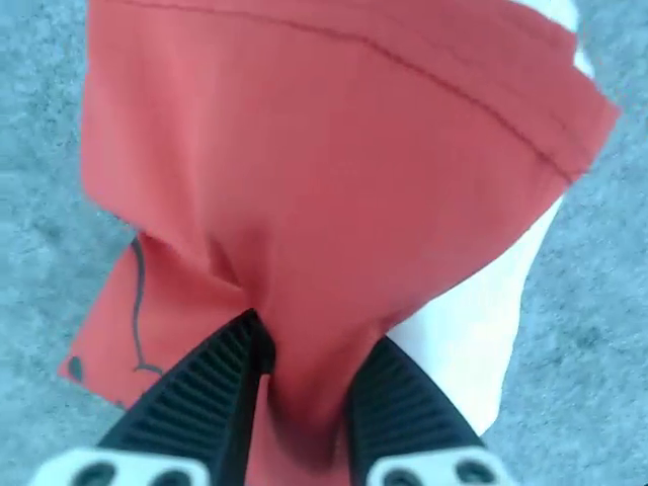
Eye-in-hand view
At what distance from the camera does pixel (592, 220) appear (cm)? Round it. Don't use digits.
Twenty-two centimetres
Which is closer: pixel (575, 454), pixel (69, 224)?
Pixel (69, 224)
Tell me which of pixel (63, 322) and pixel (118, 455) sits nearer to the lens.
Pixel (118, 455)
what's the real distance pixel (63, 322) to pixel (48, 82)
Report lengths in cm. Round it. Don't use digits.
Eleven centimetres
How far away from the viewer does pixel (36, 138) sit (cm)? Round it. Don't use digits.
Twenty-one centimetres
